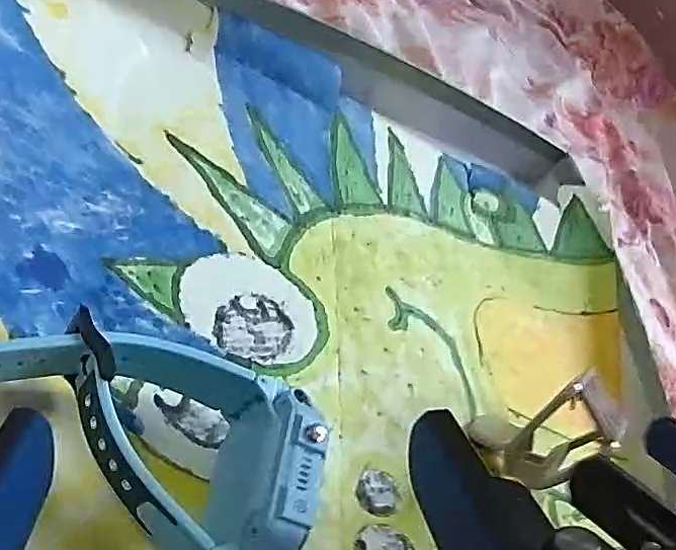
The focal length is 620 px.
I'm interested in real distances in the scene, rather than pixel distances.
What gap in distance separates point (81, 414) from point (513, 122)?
304 mm

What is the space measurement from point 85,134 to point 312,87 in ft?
0.40

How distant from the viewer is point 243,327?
8.32 inches

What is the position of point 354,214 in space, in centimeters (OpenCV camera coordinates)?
(0.8, -2.7, 27.7)

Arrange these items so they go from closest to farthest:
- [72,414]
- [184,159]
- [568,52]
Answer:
1. [72,414]
2. [184,159]
3. [568,52]

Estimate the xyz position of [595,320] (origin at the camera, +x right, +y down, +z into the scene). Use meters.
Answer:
(0.151, 0.026, 0.340)

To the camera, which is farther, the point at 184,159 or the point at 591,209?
the point at 591,209

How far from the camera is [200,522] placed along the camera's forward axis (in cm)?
15.1

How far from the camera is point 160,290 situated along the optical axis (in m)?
0.20

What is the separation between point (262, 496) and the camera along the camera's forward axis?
0.14 m

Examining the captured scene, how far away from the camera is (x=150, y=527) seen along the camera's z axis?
0.465 ft

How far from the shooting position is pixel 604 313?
343 mm

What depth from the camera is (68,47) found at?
220 millimetres

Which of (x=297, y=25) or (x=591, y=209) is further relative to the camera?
(x=591, y=209)

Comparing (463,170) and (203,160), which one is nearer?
(203,160)

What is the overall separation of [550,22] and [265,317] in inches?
44.97

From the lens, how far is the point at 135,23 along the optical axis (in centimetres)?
24.9

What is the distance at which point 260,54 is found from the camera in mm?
280

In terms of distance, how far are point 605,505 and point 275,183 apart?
0.581 feet

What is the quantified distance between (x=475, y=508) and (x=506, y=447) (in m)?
0.15

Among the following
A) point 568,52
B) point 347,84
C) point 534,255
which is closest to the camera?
point 347,84

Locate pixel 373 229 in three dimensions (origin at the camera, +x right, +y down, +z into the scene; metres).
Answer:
(0.016, -0.020, 0.280)

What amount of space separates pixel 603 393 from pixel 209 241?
0.543ft
